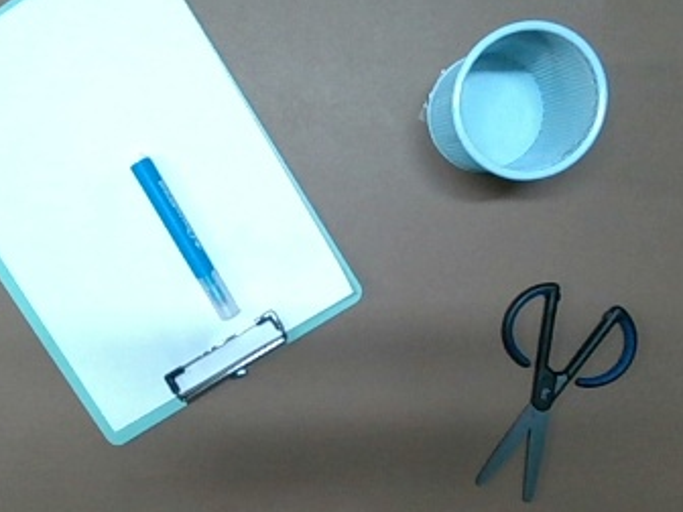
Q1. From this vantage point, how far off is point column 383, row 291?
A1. 58 centimetres

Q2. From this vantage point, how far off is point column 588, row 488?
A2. 60 centimetres

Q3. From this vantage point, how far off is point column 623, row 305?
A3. 59 centimetres

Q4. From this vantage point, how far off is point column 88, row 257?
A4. 56 centimetres

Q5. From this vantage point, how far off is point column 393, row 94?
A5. 57 centimetres

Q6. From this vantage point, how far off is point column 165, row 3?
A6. 55 centimetres

